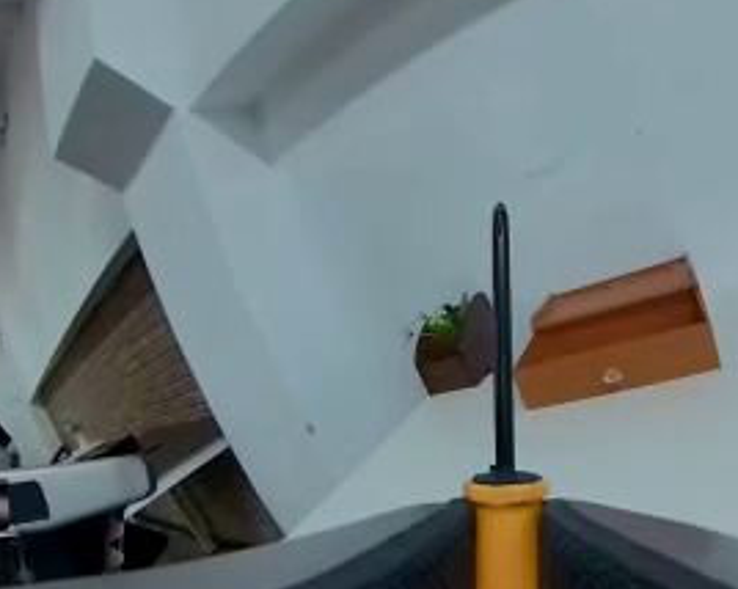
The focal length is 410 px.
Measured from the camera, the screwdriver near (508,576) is 0.096 metres away.
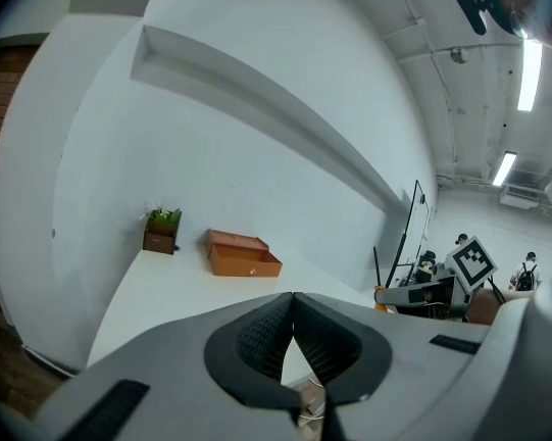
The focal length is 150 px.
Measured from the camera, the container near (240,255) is 0.632 metres away.
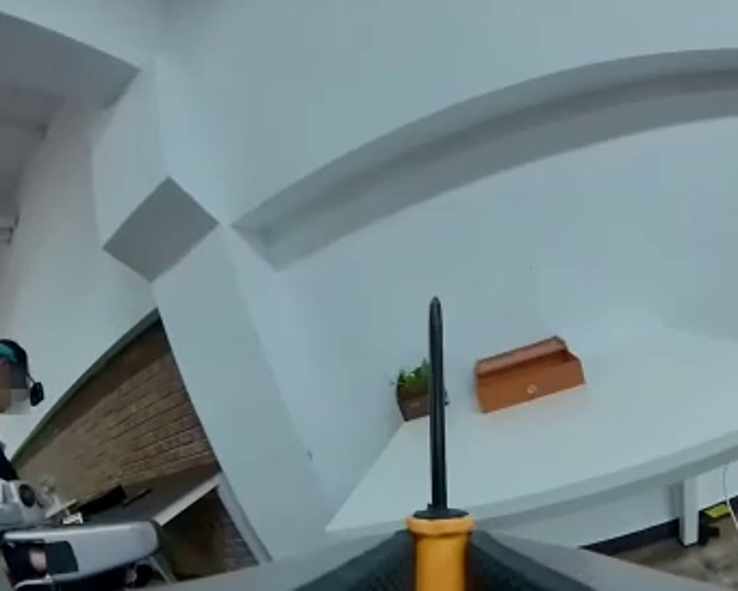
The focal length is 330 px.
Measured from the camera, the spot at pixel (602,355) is 0.737 metres away.
